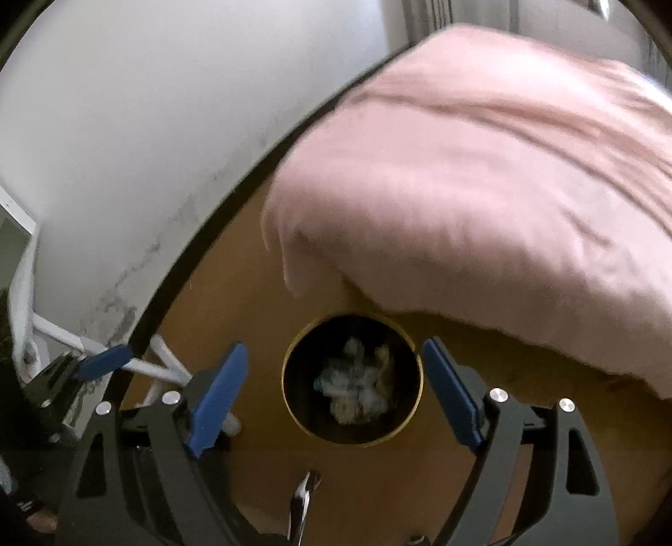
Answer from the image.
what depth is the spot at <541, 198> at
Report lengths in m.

I'd say 0.295 meters.

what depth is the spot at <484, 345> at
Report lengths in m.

I'd say 0.591 meters.

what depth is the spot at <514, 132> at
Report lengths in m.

I'd say 0.394 meters.

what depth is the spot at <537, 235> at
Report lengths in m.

I'd say 0.257 meters.

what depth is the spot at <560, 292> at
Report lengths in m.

I'd say 0.235 meters.

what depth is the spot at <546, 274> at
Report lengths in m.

I'd say 0.240 meters.

